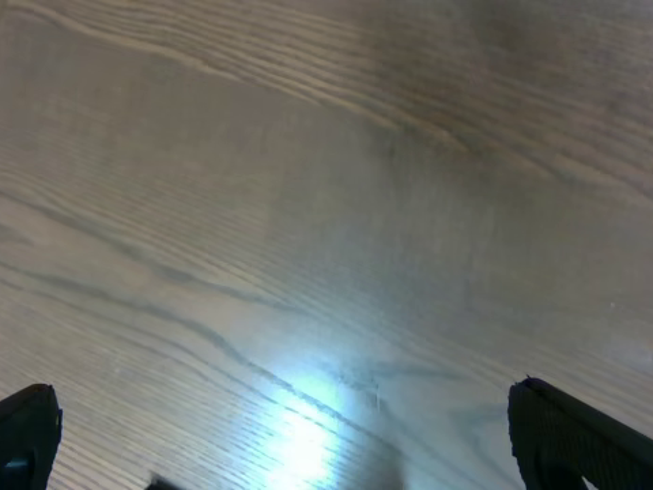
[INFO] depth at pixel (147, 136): 43 centimetres
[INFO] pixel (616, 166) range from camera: 38 centimetres
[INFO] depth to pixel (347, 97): 41 centimetres
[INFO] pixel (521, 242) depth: 38 centimetres
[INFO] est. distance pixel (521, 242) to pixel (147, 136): 36 centimetres
